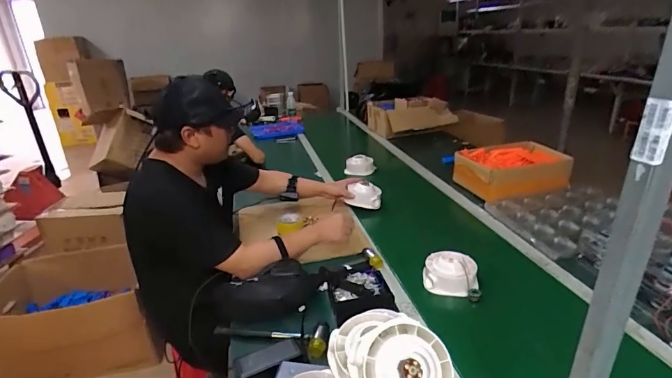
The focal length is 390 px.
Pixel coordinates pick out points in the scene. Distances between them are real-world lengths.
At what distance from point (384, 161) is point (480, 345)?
1.063 metres

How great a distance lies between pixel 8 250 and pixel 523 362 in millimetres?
2568

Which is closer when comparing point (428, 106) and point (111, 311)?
point (111, 311)

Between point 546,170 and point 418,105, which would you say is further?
point 418,105

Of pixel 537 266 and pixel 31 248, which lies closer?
pixel 537 266

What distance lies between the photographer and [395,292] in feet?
3.190

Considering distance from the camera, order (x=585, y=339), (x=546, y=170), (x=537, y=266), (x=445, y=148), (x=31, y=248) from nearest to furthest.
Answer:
(x=585, y=339) < (x=537, y=266) < (x=546, y=170) < (x=445, y=148) < (x=31, y=248)

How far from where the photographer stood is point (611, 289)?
365mm

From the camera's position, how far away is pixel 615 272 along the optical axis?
1.178 ft

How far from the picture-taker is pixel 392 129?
203.4cm

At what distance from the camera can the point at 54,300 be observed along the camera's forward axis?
5.372 ft

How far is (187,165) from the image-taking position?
1056 mm

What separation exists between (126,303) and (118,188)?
1.186 m

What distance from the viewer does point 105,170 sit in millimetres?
2481

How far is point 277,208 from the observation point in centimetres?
139.8

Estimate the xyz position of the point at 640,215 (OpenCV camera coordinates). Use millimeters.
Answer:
(259, 23, 334)

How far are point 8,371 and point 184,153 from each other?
125.4 centimetres

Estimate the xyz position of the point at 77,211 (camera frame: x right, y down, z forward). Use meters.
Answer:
(-1.390, 0.122, 2.103)

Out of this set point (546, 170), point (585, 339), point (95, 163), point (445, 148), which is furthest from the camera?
point (95, 163)

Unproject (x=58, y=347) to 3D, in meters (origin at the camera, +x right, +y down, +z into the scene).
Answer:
(-1.029, 0.589, 1.454)

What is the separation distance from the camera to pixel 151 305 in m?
1.471

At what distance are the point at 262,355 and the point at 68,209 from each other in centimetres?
189.8

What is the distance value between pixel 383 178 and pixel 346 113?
1.067 metres
